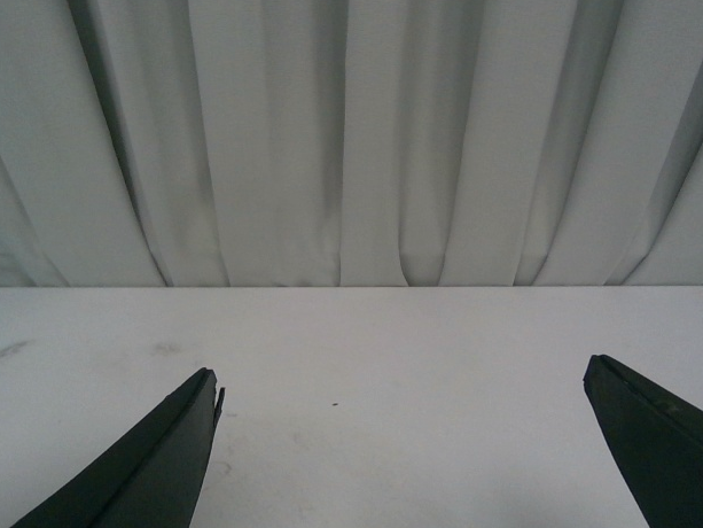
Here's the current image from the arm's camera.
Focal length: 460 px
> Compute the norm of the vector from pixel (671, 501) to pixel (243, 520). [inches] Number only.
12.9
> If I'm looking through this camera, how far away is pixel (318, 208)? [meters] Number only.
0.519
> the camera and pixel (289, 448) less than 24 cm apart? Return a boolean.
false
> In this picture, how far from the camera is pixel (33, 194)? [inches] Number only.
19.9
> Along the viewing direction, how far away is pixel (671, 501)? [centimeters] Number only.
7.8
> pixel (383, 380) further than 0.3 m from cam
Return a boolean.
true
